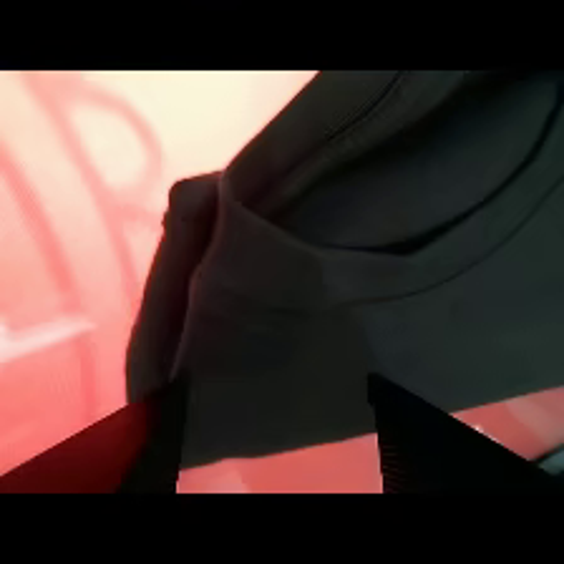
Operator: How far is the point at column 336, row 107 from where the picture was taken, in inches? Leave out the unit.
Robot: 7.4
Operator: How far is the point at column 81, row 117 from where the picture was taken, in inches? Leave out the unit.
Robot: 6.8
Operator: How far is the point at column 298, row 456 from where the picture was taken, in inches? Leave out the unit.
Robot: 10.2
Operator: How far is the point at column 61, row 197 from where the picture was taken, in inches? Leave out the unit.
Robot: 7.1
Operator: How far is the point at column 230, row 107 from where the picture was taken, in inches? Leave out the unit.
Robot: 7.3
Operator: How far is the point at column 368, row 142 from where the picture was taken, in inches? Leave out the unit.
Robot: 7.6
